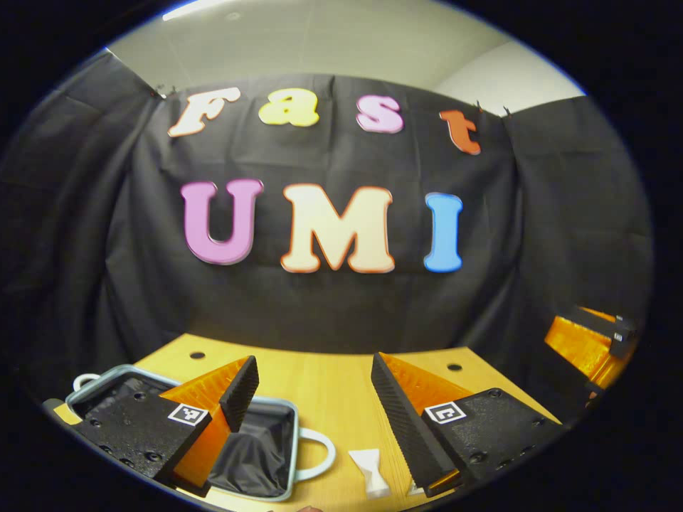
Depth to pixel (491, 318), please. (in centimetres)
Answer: 70.2 cm
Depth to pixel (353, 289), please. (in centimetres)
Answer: 70.9 cm
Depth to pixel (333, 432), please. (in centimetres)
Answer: 33.5 cm
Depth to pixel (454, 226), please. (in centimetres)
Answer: 71.3 cm
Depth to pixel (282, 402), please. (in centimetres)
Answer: 35.1 cm
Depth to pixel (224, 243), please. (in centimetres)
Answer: 67.3 cm
